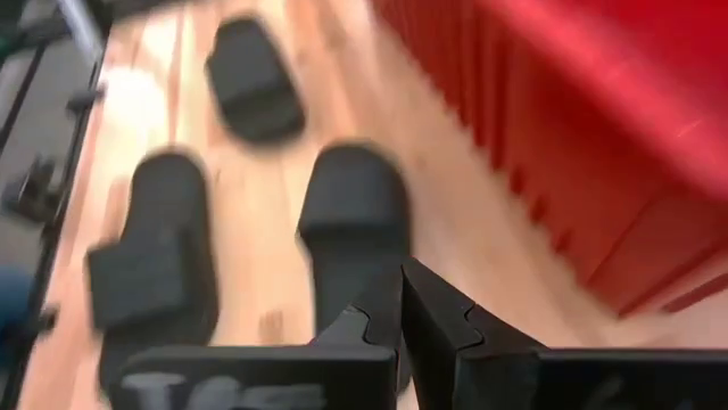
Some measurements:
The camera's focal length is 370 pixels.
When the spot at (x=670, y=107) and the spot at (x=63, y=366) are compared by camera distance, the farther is the spot at (x=63, y=366).
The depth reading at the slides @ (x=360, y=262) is 31 centimeters.
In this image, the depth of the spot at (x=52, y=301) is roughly 39 centimeters.
